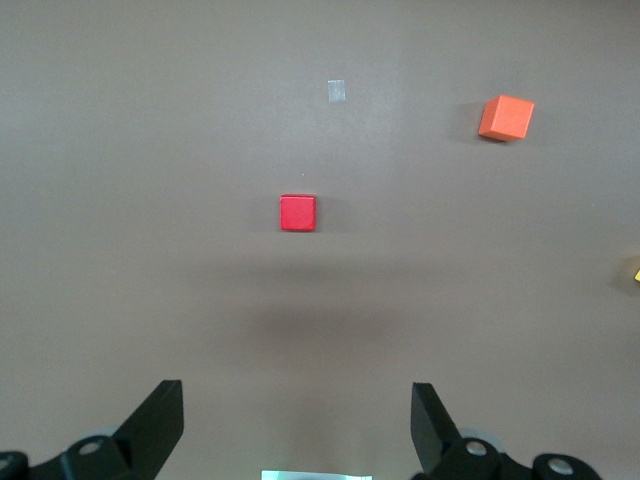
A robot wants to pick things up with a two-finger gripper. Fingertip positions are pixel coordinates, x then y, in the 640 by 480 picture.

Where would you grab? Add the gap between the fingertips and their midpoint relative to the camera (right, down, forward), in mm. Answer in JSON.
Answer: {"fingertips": [[489, 146], [507, 92]], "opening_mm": 78, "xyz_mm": [255, -181, 560]}

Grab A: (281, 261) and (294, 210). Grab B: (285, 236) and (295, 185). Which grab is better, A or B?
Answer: B

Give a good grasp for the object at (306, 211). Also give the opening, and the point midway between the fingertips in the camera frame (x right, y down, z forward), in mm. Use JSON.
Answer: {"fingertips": [[275, 211], [322, 211]], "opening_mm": 70, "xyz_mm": [-36, -49, 581]}

